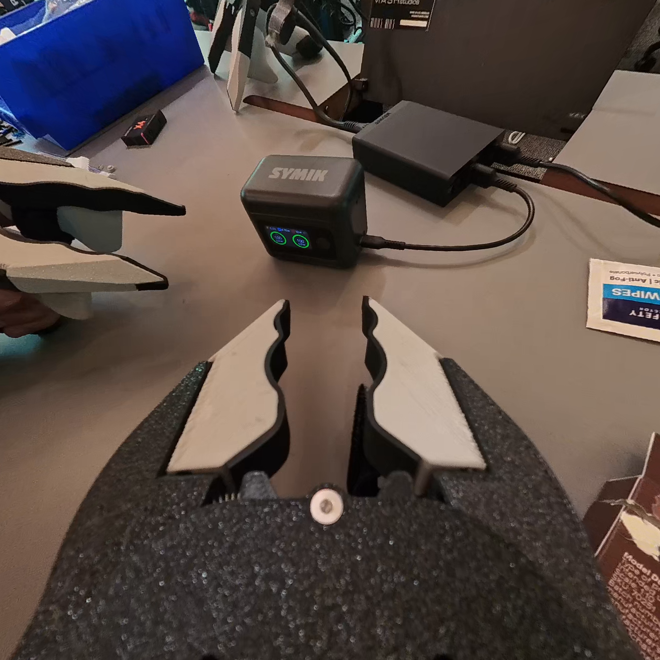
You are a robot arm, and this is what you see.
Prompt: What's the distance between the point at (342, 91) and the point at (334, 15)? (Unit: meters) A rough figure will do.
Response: 2.20 m

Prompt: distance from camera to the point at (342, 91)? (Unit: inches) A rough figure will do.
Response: 14 in

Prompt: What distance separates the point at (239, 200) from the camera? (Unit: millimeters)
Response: 273 mm

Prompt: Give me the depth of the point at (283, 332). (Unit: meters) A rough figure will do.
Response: 0.13 m

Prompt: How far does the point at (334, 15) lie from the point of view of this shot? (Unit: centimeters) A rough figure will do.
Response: 175 cm

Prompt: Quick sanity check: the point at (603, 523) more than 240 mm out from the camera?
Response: no

